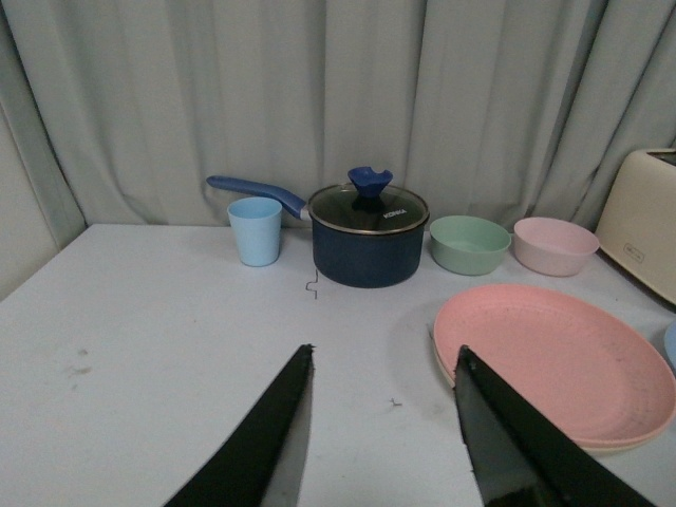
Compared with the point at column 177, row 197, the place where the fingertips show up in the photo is lower.
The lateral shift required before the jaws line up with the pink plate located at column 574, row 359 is 24.7 centimeters right.
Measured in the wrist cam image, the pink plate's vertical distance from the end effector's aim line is 25.1 centimeters down.
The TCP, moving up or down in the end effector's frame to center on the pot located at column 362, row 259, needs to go 20.3 centimeters down.
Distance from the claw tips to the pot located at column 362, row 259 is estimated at 44.5 centimeters.
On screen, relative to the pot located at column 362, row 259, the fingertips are lower.
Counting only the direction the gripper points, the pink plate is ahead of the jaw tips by 26.1 centimeters.
